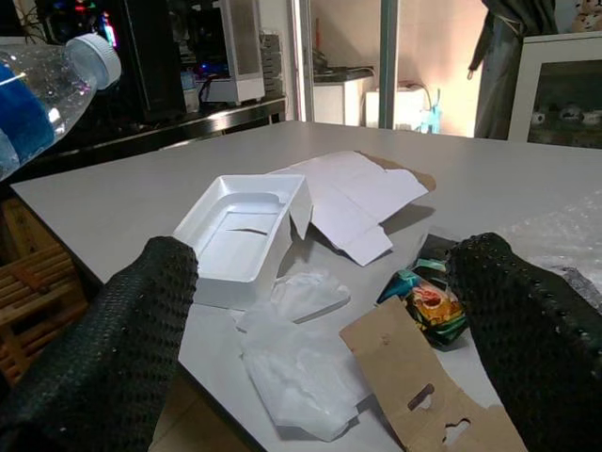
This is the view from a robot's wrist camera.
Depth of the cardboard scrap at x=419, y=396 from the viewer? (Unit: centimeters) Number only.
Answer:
19.1
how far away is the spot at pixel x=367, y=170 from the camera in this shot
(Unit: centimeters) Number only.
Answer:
42.3
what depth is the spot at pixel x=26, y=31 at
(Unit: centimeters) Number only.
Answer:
123.4
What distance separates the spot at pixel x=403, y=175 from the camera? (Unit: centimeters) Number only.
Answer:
40.4
